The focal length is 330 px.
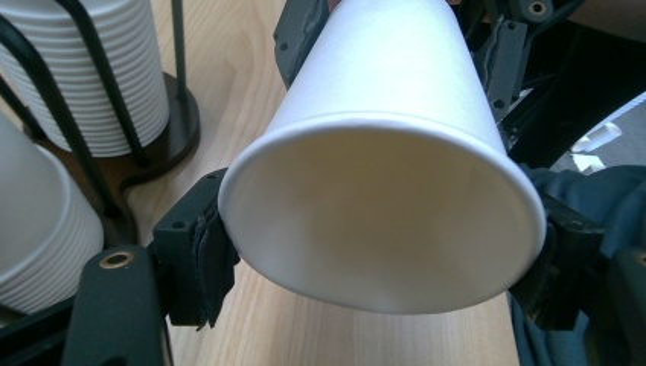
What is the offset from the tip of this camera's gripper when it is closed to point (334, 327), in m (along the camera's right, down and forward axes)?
(-0.003, 0.080, 0.087)

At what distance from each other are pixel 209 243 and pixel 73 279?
0.132m

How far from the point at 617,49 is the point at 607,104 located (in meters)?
0.066

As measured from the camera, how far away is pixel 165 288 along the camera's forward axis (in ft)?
0.229

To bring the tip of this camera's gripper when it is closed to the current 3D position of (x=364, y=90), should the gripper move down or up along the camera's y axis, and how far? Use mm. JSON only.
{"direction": "up", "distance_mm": 24}

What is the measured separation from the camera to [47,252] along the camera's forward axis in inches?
5.28

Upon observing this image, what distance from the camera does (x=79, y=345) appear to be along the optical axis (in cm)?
4.8

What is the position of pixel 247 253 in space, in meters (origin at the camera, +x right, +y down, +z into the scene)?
(-0.019, 0.018, 0.083)

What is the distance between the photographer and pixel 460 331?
8.61 inches

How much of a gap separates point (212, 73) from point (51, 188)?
18.4 centimetres

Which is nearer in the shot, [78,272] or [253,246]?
[253,246]

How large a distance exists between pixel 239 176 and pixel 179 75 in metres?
0.202

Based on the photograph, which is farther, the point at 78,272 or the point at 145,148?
the point at 145,148

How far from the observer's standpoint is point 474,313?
22.8cm

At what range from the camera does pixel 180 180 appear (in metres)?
0.227

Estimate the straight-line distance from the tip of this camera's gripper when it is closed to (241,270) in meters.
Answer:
0.119

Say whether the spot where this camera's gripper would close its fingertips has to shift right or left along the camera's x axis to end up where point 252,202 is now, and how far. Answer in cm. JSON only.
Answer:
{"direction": "left", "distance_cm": 2.6}

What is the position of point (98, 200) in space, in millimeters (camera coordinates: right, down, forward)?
(-123, 9, 179)

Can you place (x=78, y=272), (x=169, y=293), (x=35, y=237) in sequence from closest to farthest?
1. (x=169, y=293)
2. (x=35, y=237)
3. (x=78, y=272)

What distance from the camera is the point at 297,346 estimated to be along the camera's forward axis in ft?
0.623

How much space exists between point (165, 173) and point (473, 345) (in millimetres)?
236

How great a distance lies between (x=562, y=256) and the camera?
0.069 meters

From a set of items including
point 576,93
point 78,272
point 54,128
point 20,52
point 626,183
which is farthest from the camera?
point 576,93

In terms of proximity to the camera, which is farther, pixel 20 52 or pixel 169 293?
pixel 20 52

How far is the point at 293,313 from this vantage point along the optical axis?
0.653ft

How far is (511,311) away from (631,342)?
22.0cm

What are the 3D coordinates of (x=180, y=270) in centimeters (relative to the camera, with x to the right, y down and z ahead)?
(-3.1, 1.9, 7.2)
